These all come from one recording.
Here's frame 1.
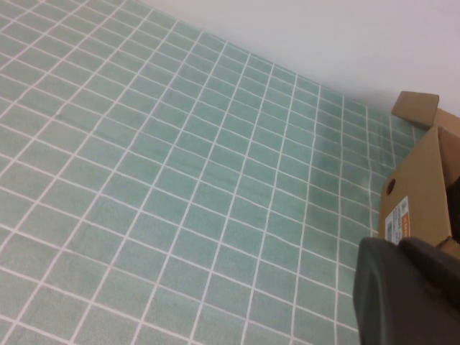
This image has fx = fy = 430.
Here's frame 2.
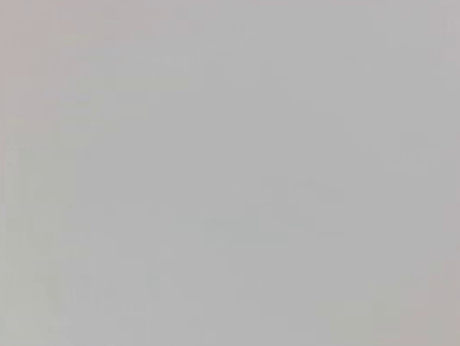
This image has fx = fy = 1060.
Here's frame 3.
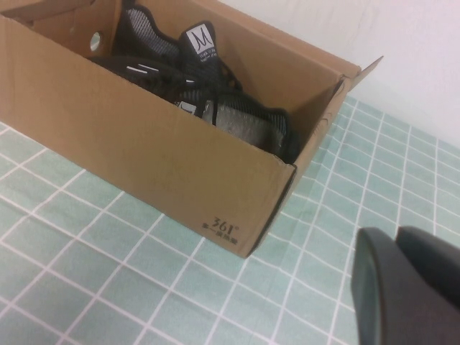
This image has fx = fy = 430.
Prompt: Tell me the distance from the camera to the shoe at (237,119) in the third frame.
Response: 46.6 cm

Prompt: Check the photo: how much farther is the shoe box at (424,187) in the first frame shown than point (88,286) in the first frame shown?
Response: 11.8 cm

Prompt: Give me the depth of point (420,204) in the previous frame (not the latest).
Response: 77.2 cm

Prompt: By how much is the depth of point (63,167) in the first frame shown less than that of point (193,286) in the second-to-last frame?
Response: 26.5 cm

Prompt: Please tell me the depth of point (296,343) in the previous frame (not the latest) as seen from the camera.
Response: 77.4 cm

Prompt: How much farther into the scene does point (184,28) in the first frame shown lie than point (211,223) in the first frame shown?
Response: 29.0 cm

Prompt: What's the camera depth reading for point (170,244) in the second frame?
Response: 74.7 cm

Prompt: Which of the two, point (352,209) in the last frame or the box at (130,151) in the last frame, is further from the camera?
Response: Point (352,209) in the last frame

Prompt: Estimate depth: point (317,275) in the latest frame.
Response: 44.4 cm

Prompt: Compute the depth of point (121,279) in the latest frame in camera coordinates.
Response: 38.3 cm

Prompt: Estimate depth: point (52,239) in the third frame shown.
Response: 39.3 cm

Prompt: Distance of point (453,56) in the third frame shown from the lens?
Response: 65.5 cm

